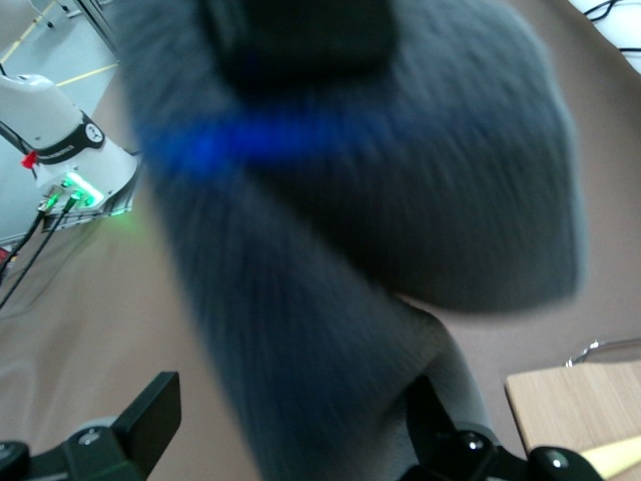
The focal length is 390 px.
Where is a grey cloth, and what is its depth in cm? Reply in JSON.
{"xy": [442, 197], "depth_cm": 11.0}
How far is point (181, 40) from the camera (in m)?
0.097
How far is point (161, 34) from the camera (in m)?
0.098
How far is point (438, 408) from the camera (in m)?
0.121
